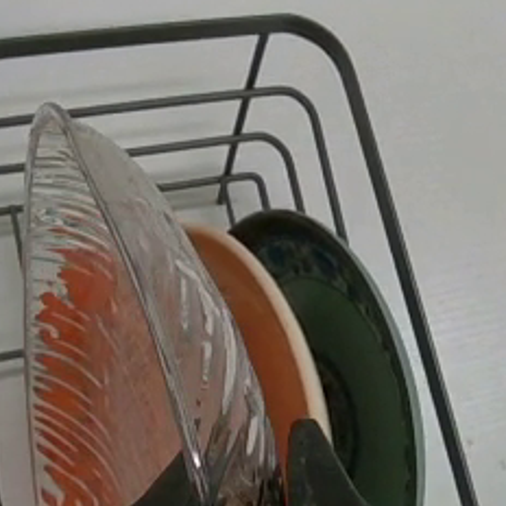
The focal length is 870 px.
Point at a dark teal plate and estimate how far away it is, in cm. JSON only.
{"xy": [339, 306], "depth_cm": 28.4}
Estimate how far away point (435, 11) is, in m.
0.452
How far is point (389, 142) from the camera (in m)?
0.428
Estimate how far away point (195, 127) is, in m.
0.408
